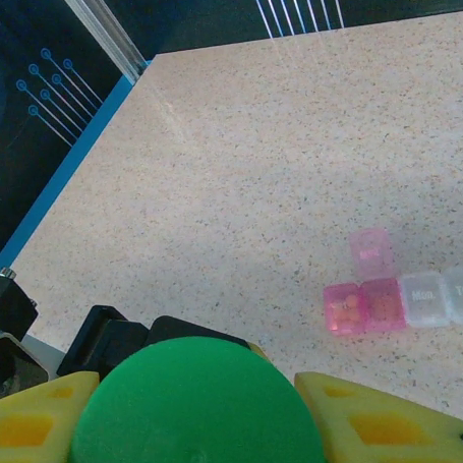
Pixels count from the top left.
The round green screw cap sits 30 mm from the gripper's fingertips.
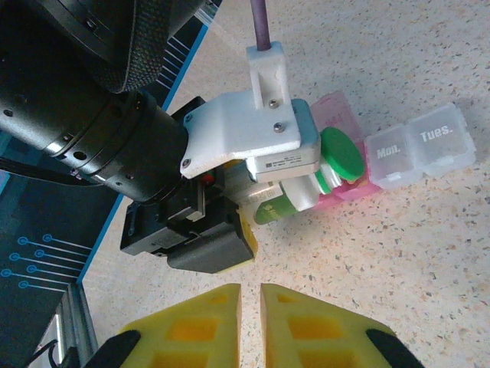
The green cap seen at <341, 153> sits 122 mm from the gripper's fingertips.
